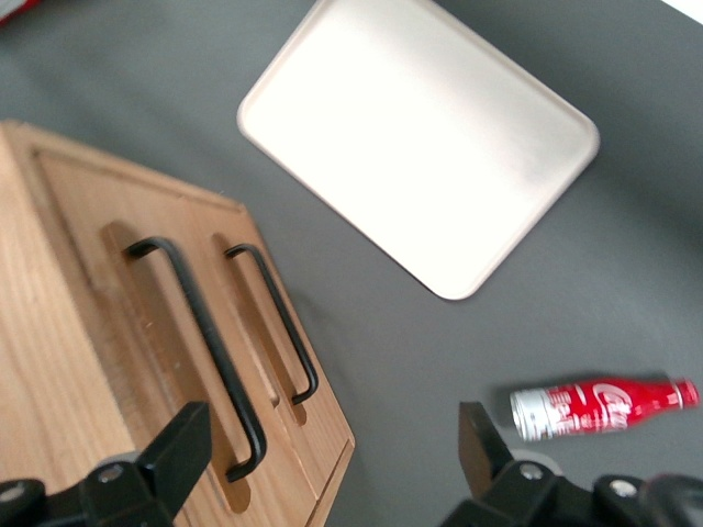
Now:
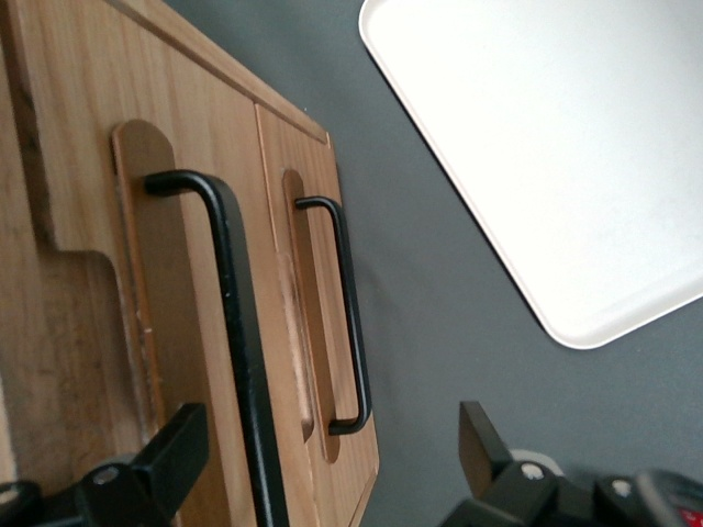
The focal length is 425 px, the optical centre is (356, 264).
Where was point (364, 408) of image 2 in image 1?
[311, 377]
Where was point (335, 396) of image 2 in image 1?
[293, 380]
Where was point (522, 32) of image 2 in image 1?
[350, 101]
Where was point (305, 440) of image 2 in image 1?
[275, 407]
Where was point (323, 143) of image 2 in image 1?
[240, 211]
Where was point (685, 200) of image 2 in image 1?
[490, 176]
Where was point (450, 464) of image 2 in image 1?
[408, 420]
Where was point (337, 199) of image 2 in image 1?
[258, 245]
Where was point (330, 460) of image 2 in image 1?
[299, 422]
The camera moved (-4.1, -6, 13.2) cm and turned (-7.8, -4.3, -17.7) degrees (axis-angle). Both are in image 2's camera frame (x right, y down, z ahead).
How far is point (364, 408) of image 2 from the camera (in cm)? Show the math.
Match in image 1: (311, 377)
Lens distortion: small
With the camera's turn undone = (311, 377) rotated by (7.8, 4.3, 17.7) degrees = (321, 304)
Shift in y = 304 − 408 = -104 px
Pixels from centre = 304 − 264 = 40 px
Depth = (focal length × move down − pixels from centre × move ahead) ÷ shift = (425 × (-6) − 40 × 13.2) ÷ (-104) = (-2550 − 528) ÷ (-104) = -3078 ÷ (-104) = 29.6 cm
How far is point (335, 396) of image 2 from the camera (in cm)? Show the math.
Match in image 1: (293, 380)
Lens distortion: small
With the camera's turn undone = (293, 380) rotated by (7.8, 4.3, 17.7) degrees = (304, 301)
Shift in y = 301 − 396 = -95 px
Pixels from centre = 301 − 264 = 37 px
Depth = (focal length × move down − pixels from centre × move ahead) ÷ shift = (425 × (-6) − 37 × 13.2) ÷ (-95) = (-2550 − 488.4) ÷ (-95) = -3038.4 ÷ (-95) = 32.0 cm
